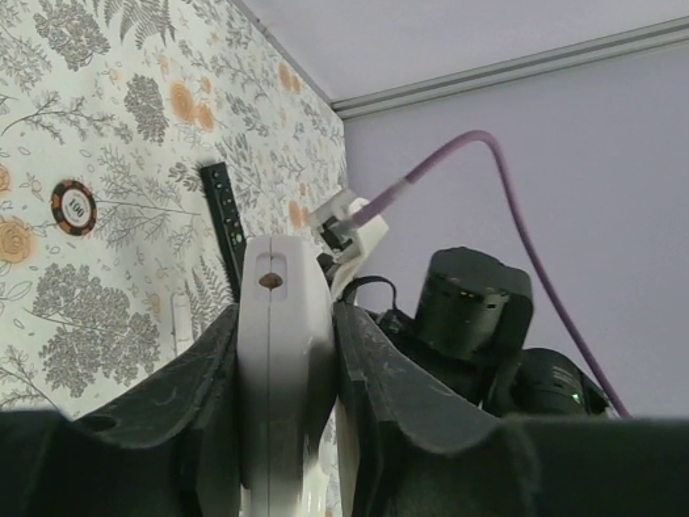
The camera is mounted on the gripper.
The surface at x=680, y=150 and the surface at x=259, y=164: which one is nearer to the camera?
the surface at x=259, y=164
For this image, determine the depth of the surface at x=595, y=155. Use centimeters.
91 cm
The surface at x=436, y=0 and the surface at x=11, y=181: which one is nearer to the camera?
the surface at x=11, y=181
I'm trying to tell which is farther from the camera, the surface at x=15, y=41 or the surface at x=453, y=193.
the surface at x=453, y=193
